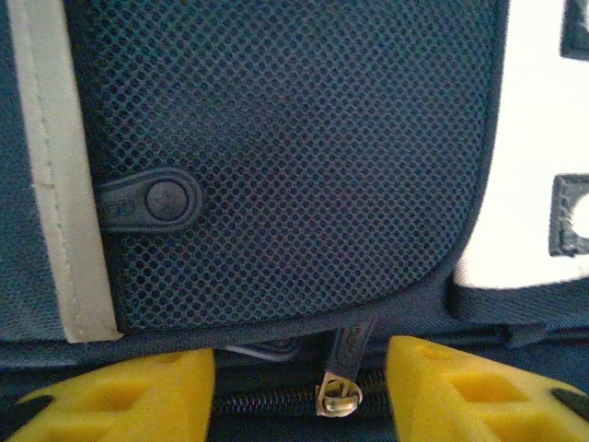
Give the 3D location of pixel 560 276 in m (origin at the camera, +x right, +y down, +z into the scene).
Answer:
(0.081, 0.017, 0.109)

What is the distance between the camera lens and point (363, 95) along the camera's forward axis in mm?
82

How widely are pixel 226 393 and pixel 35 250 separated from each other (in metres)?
0.056

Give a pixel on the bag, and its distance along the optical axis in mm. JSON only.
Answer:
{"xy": [277, 184], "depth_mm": 80}

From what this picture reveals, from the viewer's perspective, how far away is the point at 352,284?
8.3 centimetres

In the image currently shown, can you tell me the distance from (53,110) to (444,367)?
0.090m

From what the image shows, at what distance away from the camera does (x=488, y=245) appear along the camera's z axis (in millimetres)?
100

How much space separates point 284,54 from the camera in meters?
0.076

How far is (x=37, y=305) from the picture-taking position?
7.6 centimetres

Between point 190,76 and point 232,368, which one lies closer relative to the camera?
point 190,76

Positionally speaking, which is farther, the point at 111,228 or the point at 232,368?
the point at 232,368

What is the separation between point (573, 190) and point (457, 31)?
5.7 centimetres

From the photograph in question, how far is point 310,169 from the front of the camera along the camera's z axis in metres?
0.081

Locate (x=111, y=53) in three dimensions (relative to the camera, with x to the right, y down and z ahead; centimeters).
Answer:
(-3.5, -3.2, 6.8)

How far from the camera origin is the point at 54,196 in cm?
6.8

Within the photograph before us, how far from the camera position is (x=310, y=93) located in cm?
7.8
